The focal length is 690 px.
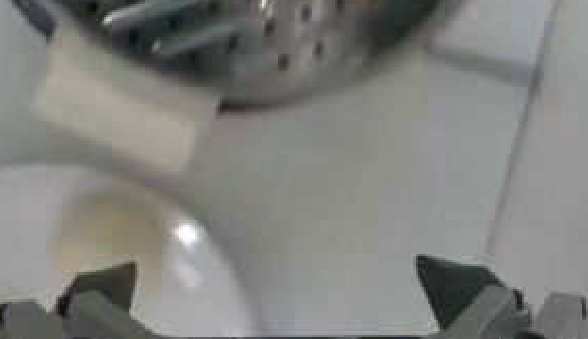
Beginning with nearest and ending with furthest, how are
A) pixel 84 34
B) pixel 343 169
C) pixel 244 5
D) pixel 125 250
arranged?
pixel 84 34
pixel 244 5
pixel 125 250
pixel 343 169

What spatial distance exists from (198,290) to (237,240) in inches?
1.98

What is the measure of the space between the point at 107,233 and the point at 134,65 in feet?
0.724

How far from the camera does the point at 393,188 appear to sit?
0.586 metres

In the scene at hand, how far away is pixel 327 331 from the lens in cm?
56.8

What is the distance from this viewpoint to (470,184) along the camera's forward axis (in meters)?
0.608

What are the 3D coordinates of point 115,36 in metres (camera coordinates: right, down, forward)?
(-0.099, -0.074, 0.371)

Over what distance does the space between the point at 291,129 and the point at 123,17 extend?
0.215 metres

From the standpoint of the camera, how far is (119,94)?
0.322 m

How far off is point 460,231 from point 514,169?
7.5 centimetres

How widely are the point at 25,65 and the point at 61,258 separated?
0.145 m

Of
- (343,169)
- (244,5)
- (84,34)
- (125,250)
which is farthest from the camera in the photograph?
(343,169)

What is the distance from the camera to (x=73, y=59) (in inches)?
12.33

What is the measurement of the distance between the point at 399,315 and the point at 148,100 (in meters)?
0.341

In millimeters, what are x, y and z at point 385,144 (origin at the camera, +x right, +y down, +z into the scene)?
(76, -22, 583)

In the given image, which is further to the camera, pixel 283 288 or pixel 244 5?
pixel 283 288

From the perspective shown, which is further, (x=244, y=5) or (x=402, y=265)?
(x=402, y=265)

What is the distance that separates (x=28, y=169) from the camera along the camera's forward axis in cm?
47.3

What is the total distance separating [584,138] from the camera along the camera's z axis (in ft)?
1.811

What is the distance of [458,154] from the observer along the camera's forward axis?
60.4 centimetres

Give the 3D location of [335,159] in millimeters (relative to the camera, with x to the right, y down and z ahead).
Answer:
(33, -9, 570)

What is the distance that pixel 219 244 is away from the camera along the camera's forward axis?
0.539 m

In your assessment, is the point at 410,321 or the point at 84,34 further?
the point at 410,321
